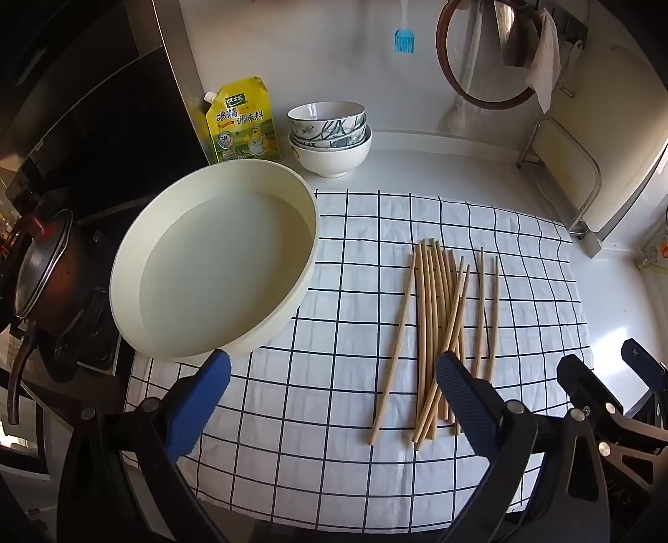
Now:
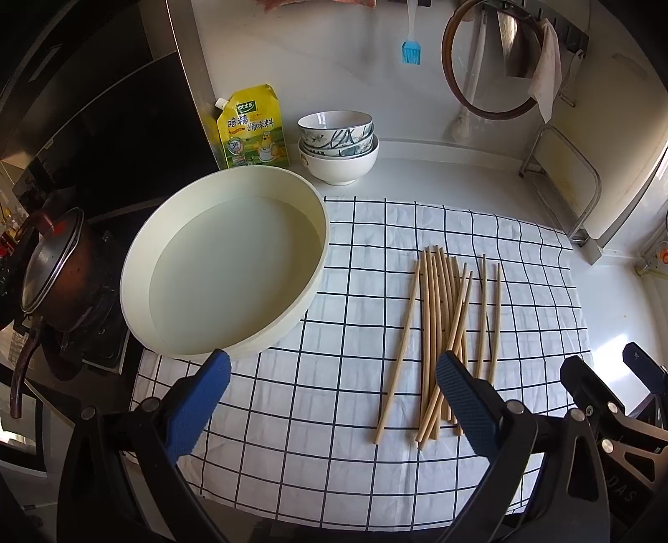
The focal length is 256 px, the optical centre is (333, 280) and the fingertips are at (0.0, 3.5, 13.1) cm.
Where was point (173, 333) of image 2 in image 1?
[164, 334]
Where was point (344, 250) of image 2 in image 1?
[336, 245]
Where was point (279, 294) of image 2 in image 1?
[270, 291]
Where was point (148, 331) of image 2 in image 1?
[138, 332]
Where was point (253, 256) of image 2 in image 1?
[243, 253]
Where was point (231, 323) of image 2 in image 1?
[222, 323]
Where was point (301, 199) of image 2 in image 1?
[291, 193]
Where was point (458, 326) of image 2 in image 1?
[455, 322]
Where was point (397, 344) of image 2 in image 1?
[391, 341]
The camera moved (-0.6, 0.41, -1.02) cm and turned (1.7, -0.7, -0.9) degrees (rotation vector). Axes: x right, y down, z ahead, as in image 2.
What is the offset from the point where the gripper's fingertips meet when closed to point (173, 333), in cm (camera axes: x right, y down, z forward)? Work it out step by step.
In image 1: (164, 334)
Lens distortion: too large to triangulate
Depth: about 27.3 cm
Right of the camera: about -20.3 cm
Down from the camera: about 6.7 cm
Offset = (right, down, depth) - fingertips = (-20.3, 6.7, 27.3) - (0.0, 3.5, 13.1) = (-20.3, 3.2, 14.2) cm
Would the fingertips close on that exact spot? no
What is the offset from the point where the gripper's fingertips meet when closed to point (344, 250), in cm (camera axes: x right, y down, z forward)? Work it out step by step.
In image 1: (336, 245)
Lens distortion: small
Without the rotation = (336, 245) rotated by (-1.7, 0.7, 0.9) degrees = (340, 253)
Parallax in x = 340 - 344 = -4 px, too small to triangulate
Depth: about 35.5 cm
Right of the camera = (x - centre x) * depth / focal length = (344 - 333) * 35.5 / 256 = 1.5 cm
Down from the camera = (y - centre y) * depth / focal length = (250 - 280) * 35.5 / 256 = -4.2 cm
Offset = (right, down, depth) - fingertips = (1.5, -4.2, 35.5) - (0.0, 3.5, 13.1) = (1.5, -7.7, 22.4) cm
Would the fingertips close on that exact spot? no
